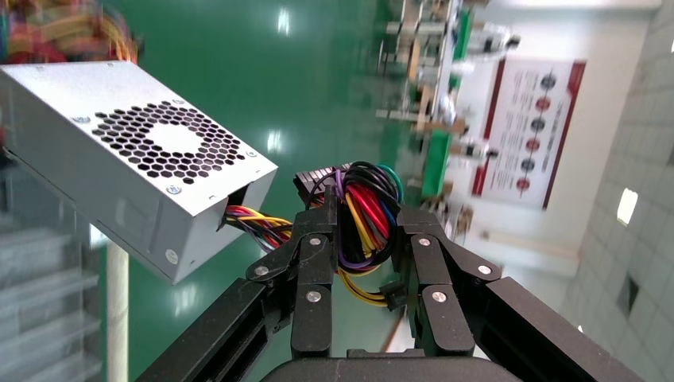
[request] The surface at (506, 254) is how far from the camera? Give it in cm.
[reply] I'd say 886.2 cm.
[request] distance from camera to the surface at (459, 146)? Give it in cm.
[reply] 876.6 cm, roughly.
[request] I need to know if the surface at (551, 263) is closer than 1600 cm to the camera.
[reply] yes
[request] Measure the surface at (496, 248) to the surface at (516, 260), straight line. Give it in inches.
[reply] approx 21.3 in
